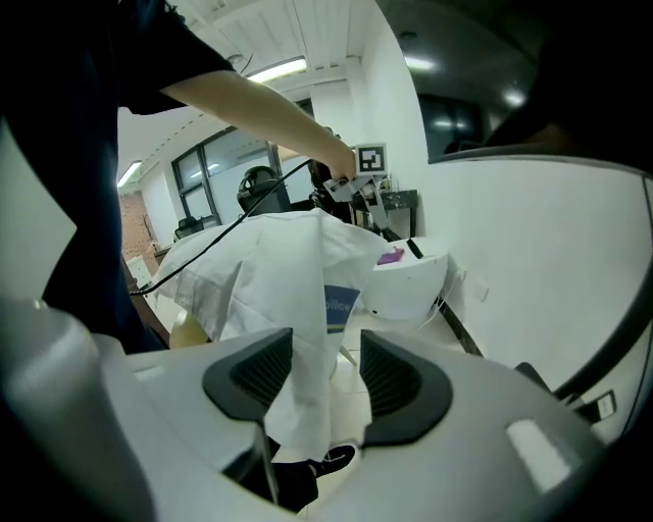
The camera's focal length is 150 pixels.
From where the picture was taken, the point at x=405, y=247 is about 99.3 cm away.
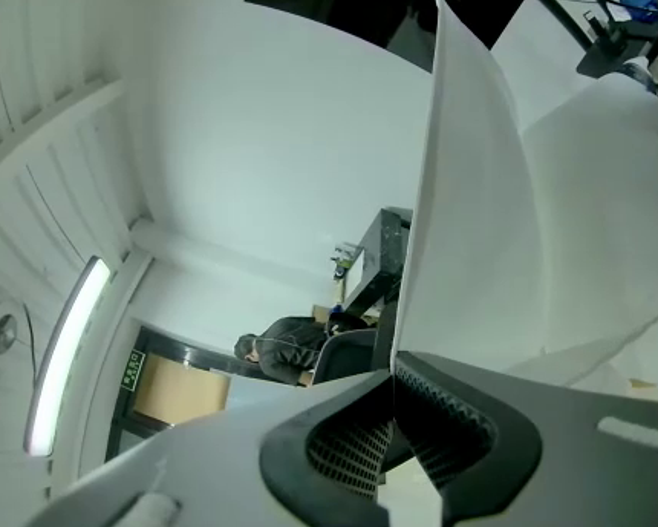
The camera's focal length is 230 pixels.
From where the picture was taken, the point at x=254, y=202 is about 166.5 cm away.
